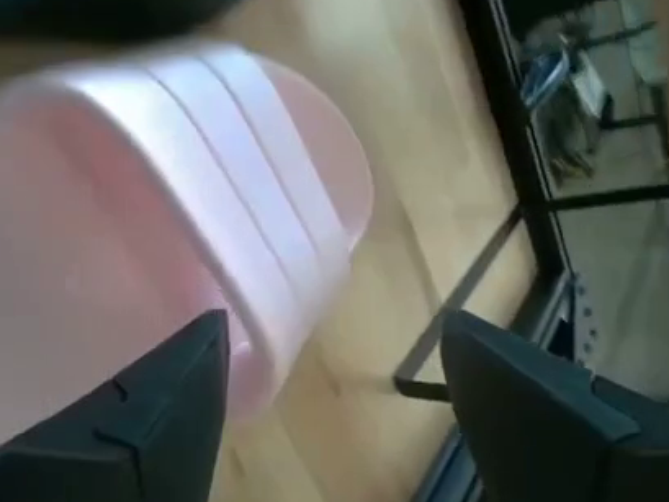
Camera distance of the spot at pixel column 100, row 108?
roughly 10.7 cm
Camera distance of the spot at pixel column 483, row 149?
roughly 36.3 cm
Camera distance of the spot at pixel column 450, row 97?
roughly 33.4 cm
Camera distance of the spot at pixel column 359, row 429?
roughly 24.6 cm
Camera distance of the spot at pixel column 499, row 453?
roughly 8.5 cm
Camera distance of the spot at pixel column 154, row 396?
roughly 6.9 cm
